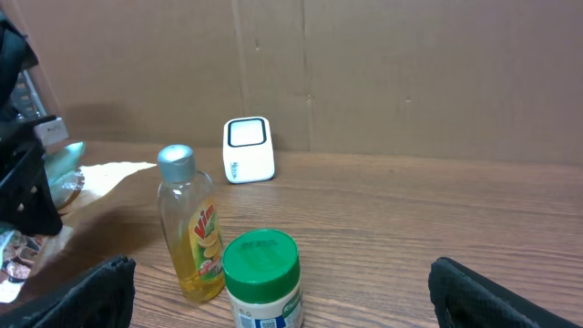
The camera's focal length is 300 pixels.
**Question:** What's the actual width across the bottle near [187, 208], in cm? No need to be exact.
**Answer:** 5 centimeters.

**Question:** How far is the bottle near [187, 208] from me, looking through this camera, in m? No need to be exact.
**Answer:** 0.27 meters.

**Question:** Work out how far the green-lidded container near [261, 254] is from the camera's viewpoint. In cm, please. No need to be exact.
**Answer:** 25 centimeters.

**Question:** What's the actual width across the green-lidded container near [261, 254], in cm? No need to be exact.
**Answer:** 6 centimeters.

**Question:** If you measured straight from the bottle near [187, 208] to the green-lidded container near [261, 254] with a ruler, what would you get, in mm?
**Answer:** 82 millimeters.

